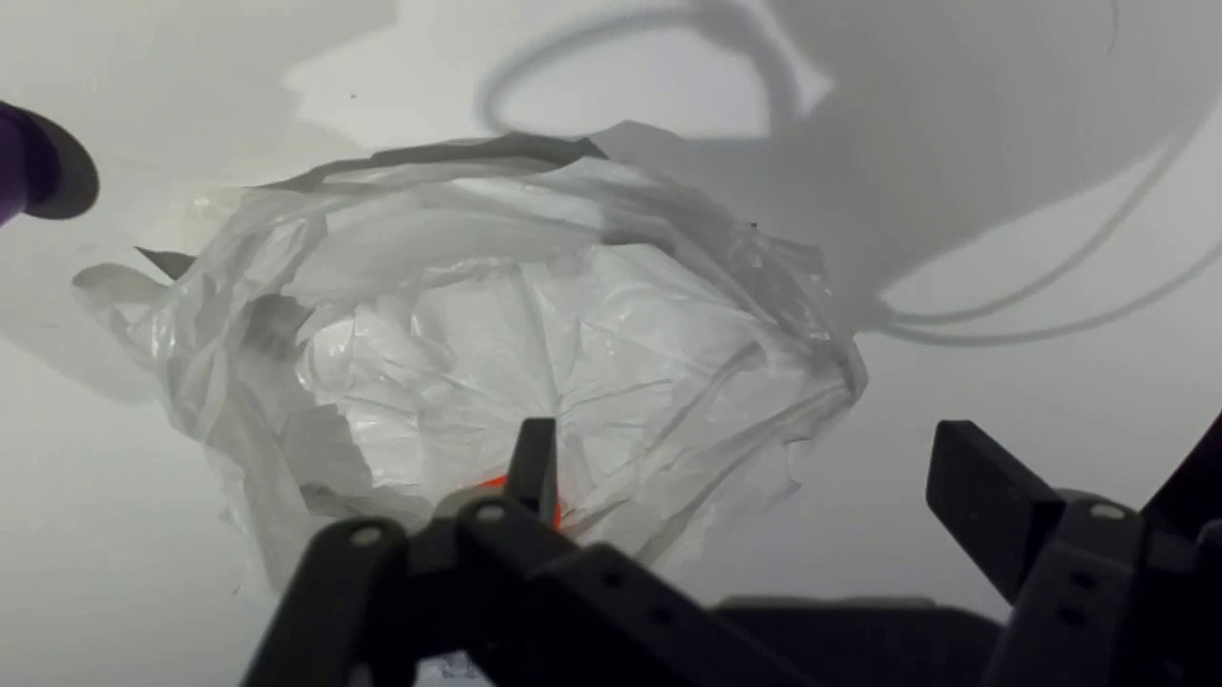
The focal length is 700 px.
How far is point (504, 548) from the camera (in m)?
0.106
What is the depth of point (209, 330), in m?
0.280
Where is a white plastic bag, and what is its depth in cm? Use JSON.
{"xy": [417, 303], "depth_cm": 33.0}
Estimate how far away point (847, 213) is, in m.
0.331
